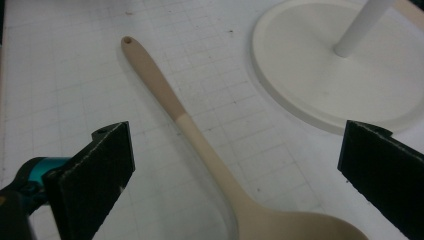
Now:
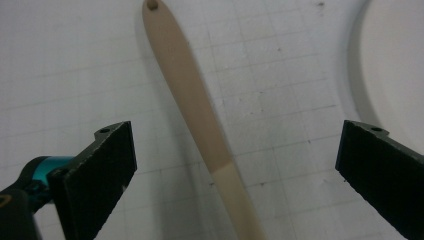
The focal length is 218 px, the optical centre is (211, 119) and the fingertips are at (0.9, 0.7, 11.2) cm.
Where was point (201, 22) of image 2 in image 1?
[159, 48]
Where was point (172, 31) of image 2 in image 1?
[142, 53]
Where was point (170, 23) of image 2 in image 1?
[140, 49]
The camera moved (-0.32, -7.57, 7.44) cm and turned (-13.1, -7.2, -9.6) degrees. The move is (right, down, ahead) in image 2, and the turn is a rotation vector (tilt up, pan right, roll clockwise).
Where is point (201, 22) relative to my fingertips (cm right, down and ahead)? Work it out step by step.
In image 1: (159, 48)
Lens distortion: small
Corrected for the turn = (159, 48) rotated by (13.1, 7.2, 9.6) degrees = (201, -17)
Shift in y = -17 - 22 = -39 px
Pixels from centre = -17 - 119 = -136 px
Depth = (focal length * move down - pixels from centre * move ahead) / shift = (218 * (-7.57) - (-136) * 7.44) / (-39) = (-1650.26 - (-1011.84)) / (-39) = -638.42 / (-39) = 16.4 cm
Right of the camera = (x - centre x) * depth / focal length = (201 - 211) * 16.4 / 218 = -0.8 cm
Down from the camera = (y - centre y) * depth / focal length = (22 - 119) * 16.4 / 218 = -7.3 cm
From the fingertips = (right, down, depth) - fingertips = (-0.8, -7.3, 16.4) - (0.9, 0.7, 11.2) = (-1.7, -8.0, 5.2) cm
Between the fingers? no
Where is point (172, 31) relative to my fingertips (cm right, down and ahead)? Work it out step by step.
In image 1: (142, 53)
Lens distortion: small
Corrected for the turn = (142, 53) rotated by (13.1, 7.2, 9.6) degrees = (182, -13)
Shift in y = -13 - 31 = -44 px
Pixels from centre = -13 - 119 = -132 px
Depth = (focal length * move down - pixels from centre * move ahead) / shift = (218 * (-7.57) - (-132) * 7.44) / (-44) = (-1650.26 - (-982.08)) / (-44) = -668.18 / (-44) = 15.2 cm
Right of the camera = (x - centre x) * depth / focal length = (172 - 211) * 15.2 / 218 = -2.7 cm
Down from the camera = (y - centre y) * depth / focal length = (31 - 119) * 15.2 / 218 = -6.1 cm
From the fingertips = (right, down, depth) - fingertips = (-2.7, -6.1, 15.2) - (0.9, 0.7, 11.2) = (-3.6, -6.8, 4.0) cm
Between the fingers? no
